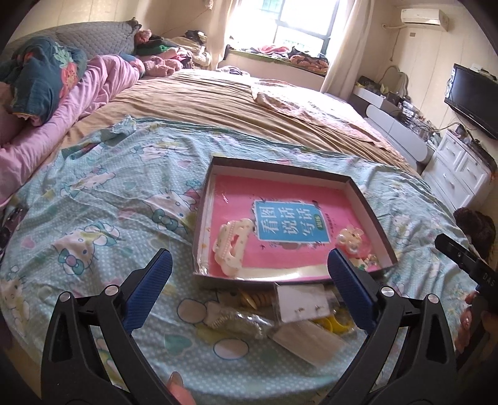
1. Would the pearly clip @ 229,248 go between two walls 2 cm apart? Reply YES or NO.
NO
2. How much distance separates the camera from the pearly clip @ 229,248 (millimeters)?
219
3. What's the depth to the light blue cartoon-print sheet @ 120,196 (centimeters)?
27.7
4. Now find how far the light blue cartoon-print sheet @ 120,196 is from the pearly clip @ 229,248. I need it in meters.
0.215
